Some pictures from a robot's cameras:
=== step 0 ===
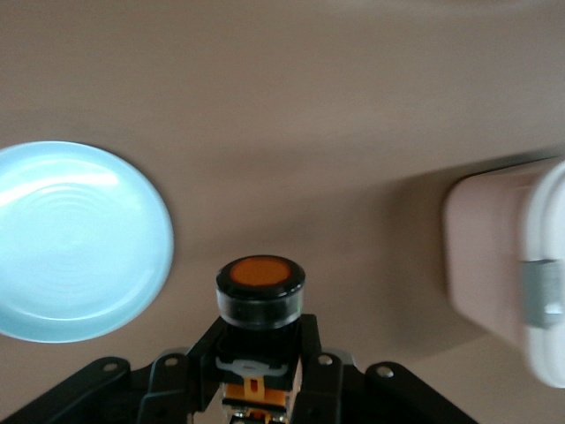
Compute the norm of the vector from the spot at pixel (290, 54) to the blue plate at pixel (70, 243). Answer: My estimate is 29.1 centimeters.
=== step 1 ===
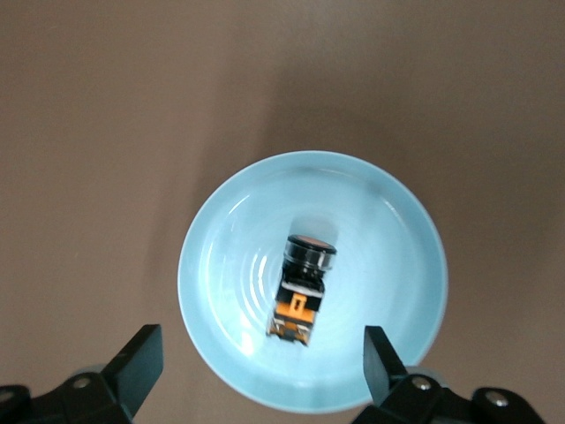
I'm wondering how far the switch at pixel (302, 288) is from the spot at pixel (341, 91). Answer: About 13.8 centimeters, straight-line.
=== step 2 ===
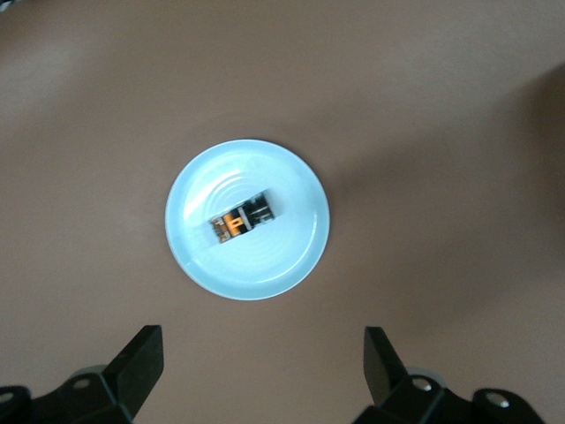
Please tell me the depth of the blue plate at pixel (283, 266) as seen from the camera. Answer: The depth is 41.1 centimeters.
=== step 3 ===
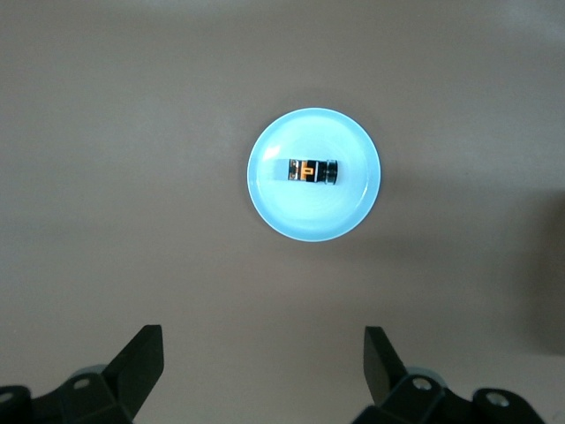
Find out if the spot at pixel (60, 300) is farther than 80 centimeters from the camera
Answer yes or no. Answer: no
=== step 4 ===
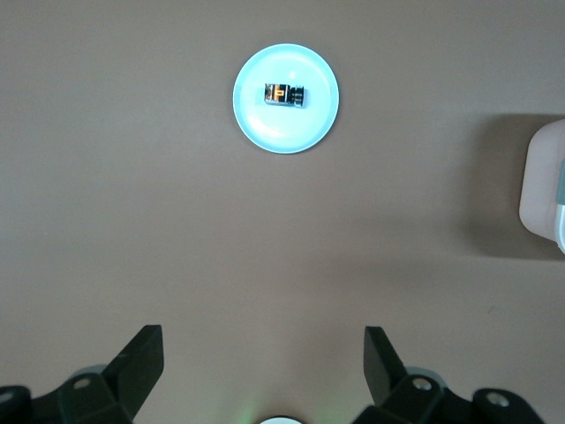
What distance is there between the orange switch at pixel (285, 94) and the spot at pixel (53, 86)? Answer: It's about 43.9 centimeters.
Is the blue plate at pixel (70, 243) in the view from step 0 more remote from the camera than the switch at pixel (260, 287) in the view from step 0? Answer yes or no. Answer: yes
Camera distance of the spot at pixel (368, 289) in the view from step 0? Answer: Its depth is about 43.3 centimeters.
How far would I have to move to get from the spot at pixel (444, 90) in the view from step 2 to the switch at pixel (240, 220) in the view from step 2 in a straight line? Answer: Around 27.4 centimeters.
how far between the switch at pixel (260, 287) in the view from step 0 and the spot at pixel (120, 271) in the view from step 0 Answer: Close to 27.2 centimeters.
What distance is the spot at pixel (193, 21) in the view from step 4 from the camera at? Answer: Looks like 60.4 centimeters.
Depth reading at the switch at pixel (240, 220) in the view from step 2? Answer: Approximately 37.1 centimeters.
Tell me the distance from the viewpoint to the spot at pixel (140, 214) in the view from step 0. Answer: Looks like 33.2 centimeters.
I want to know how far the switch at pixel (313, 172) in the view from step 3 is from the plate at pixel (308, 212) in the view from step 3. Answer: ~6.7 centimeters
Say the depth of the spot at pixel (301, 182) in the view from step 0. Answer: About 38.7 centimeters from the camera.
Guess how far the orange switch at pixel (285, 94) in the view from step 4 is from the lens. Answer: It's 57.5 centimeters away.
